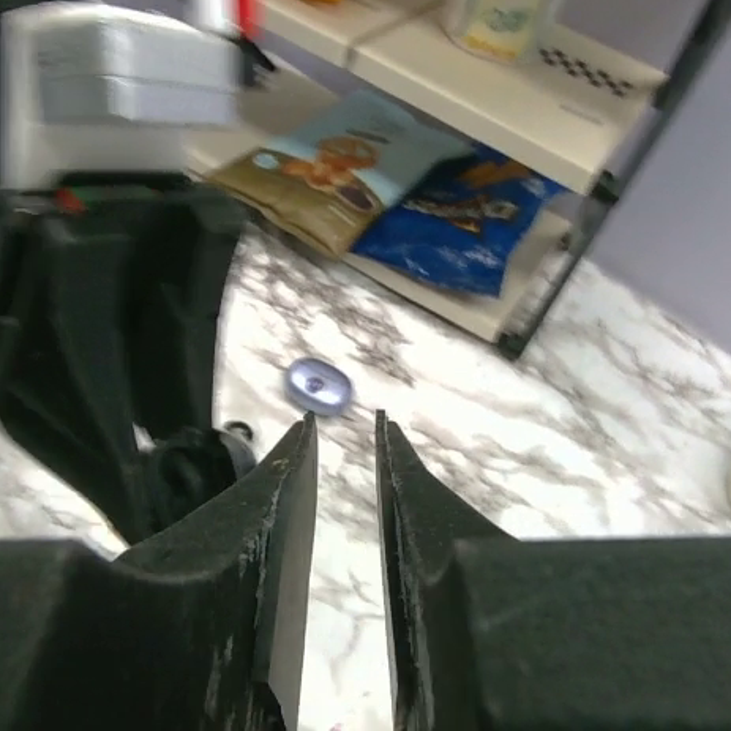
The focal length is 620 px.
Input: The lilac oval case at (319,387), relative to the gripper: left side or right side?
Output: left
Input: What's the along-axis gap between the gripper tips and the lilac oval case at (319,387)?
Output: 0.26 m
